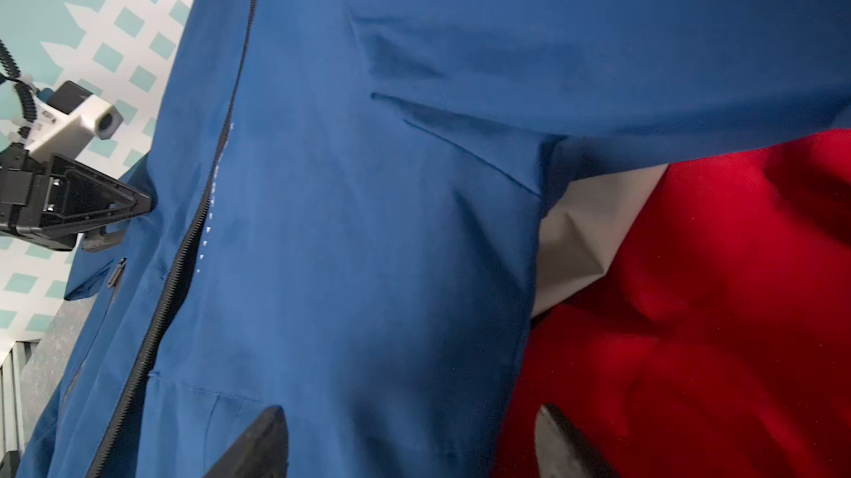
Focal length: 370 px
Side offset from my fingertips to the red garment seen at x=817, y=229, in cm?
Answer: 11.0 centimeters to the right
How far is the red garment displaced vertically from the end effector's aim, in the end effector frame, in cm?
Answer: 4.0 centimeters up
4 centimeters forward along the gripper axis — would that still leave it short of the red garment? Return a boolean.
Answer: false
